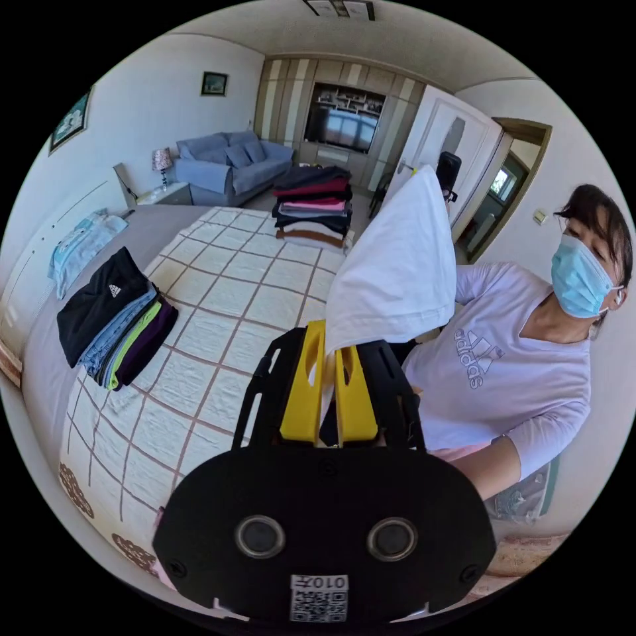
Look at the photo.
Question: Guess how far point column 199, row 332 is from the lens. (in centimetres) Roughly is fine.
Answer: Point column 199, row 332 sits about 51 cm away.

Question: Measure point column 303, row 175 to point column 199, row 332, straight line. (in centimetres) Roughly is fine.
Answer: That's roughly 68 cm.

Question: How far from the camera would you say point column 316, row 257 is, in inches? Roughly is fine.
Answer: Approximately 31 in.

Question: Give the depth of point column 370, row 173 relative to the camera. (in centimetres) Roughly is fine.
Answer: It's 258 cm away.

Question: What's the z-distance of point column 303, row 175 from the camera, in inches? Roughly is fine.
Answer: I'd say 23 in.

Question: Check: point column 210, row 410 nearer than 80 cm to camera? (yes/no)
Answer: Yes.

